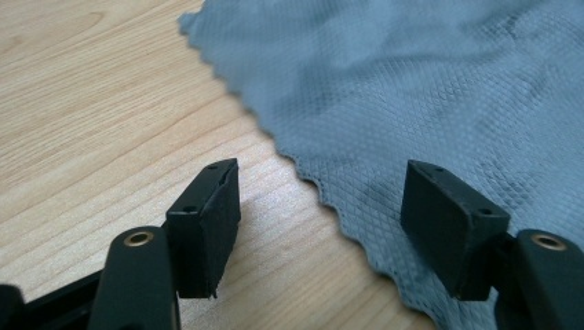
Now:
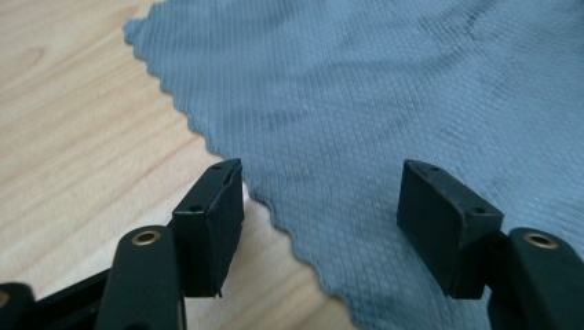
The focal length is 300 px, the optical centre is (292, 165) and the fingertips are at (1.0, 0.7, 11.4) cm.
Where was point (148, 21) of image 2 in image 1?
[201, 14]
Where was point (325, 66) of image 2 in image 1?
[368, 60]
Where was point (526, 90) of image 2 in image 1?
[560, 92]
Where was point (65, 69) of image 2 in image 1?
[121, 30]
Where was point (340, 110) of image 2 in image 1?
[383, 97]
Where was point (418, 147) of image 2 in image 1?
[457, 138]
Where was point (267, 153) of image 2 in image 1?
[315, 136]
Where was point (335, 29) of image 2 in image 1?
[377, 28]
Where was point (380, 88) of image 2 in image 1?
[422, 79]
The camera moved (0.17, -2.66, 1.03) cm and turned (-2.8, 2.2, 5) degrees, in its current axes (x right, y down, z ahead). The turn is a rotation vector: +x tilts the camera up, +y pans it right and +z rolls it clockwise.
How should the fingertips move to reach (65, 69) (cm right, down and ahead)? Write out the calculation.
Match in image 1: (121, 30)
Lens distortion: small
With the camera's turn undone = (121, 30) rotated by (2.8, -2.2, -5) degrees = (89, 25)
Parallax in y = 25 - 69 = -44 px
Pixels from centre = 25 - 165 = -140 px
Depth = (focal length · move down - pixels from centre · move ahead) / parallax = (300 · (-2.66) - (-140) · 1.03) / (-44) = (-798 - (-144.2)) / (-44) = -653.8 / (-44) = 14.9 cm
Right of the camera = (x - centre x) · depth / focal length = (65 - 292) · 14.9 / 300 = -11.3 cm
Down from the camera = (y - centre y) · depth / focal length = (69 - 165) · 14.9 / 300 = -4.8 cm
From the fingertips = (right, down, depth) - fingertips = (-11.3, -4.8, 14.9) - (1.0, 0.7, 11.4) = (-12.3, -5.5, 3.5) cm
Between the fingers? no
